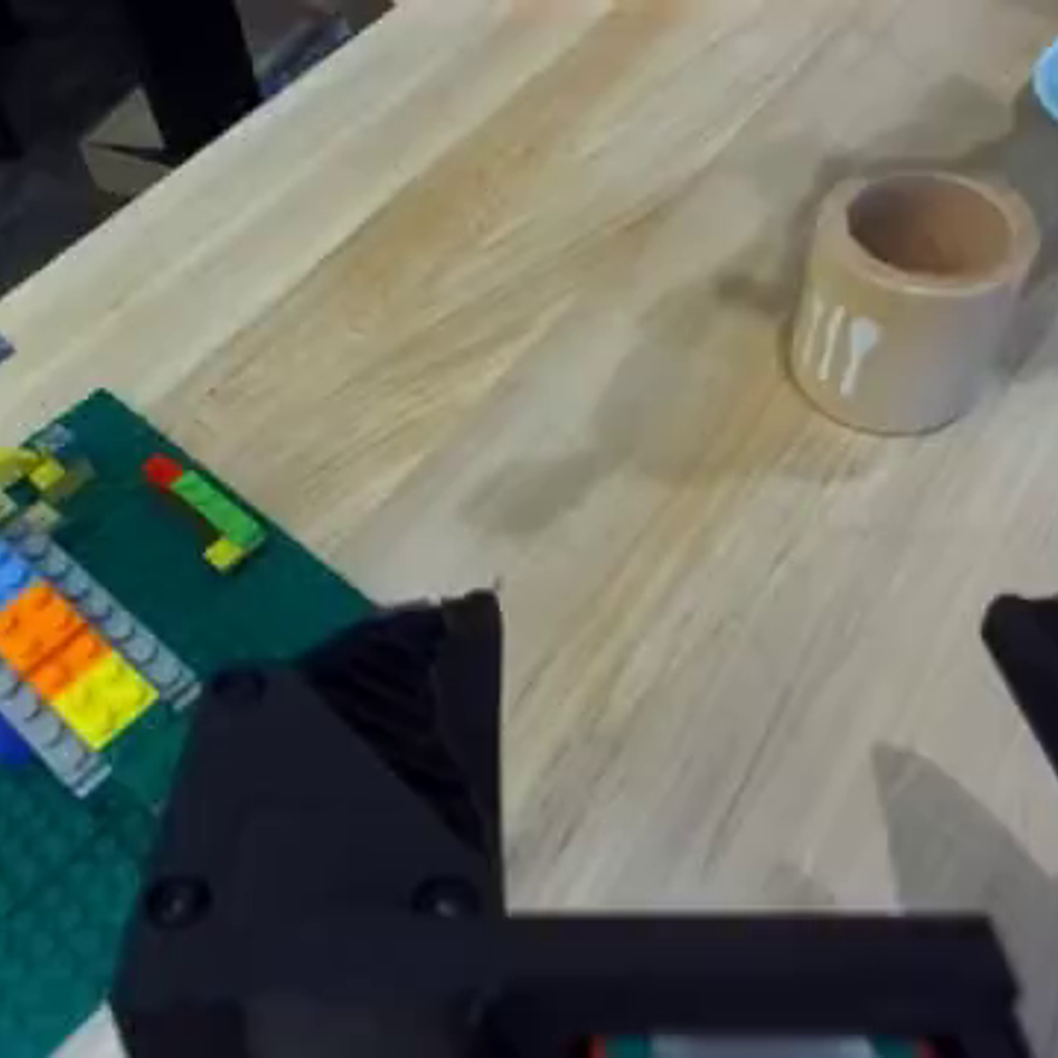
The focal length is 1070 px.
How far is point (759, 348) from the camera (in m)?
0.352
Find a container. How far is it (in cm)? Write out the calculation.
Location: (915, 295)
Edge pixels: (860, 430), (946, 171)
Span in pixels = √((946 - 860)² + (430 - 171)²) = 273 px
True span ≈ 7.7 cm
Depth = focal length · true span / span in pixels = 1070 · 7.7 / 273 = 30.2 cm
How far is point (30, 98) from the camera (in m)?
2.018
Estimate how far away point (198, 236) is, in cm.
40.3
